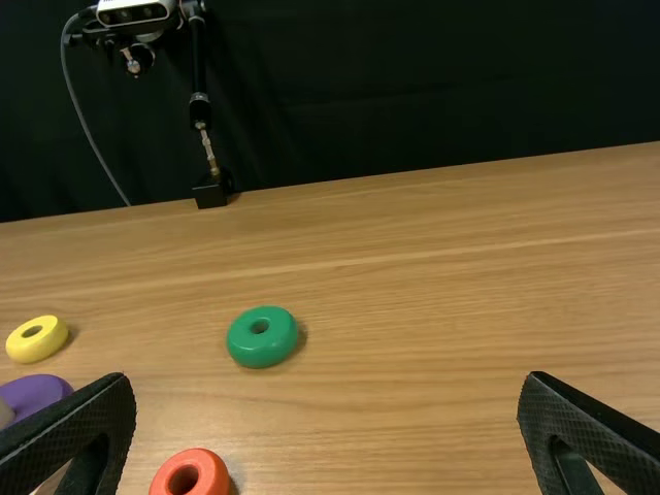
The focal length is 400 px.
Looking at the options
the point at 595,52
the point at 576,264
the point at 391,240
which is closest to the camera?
the point at 576,264

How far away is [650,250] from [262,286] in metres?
0.363

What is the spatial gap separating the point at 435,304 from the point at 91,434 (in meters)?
0.300

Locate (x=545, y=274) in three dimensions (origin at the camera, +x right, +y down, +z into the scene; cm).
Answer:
(19.6, 2.3, 35.3)

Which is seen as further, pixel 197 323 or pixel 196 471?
pixel 197 323

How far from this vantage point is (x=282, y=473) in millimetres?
236

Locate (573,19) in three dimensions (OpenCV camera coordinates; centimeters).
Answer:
(36.2, -33.4, 57.2)

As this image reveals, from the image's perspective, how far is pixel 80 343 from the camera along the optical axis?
14.65 inches

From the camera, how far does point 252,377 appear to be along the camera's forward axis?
0.997 ft

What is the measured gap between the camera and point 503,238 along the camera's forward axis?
41.1cm

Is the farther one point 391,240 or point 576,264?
point 391,240

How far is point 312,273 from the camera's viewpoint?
1.346 feet

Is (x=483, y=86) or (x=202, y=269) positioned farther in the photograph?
(x=483, y=86)

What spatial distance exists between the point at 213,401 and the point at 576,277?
31.6 centimetres

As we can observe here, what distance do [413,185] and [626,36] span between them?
0.388 m

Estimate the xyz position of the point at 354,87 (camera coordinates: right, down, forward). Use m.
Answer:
(0.049, -0.262, 0.644)

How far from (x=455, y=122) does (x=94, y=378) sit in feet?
2.012

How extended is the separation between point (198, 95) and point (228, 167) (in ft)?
0.538

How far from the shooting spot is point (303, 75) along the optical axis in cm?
64.2

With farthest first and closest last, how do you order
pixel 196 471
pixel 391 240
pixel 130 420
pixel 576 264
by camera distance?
pixel 391 240 > pixel 576 264 > pixel 196 471 > pixel 130 420

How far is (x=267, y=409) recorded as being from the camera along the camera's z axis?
0.910 feet

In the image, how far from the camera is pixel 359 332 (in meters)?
0.328

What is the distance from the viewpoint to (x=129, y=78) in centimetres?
65.3
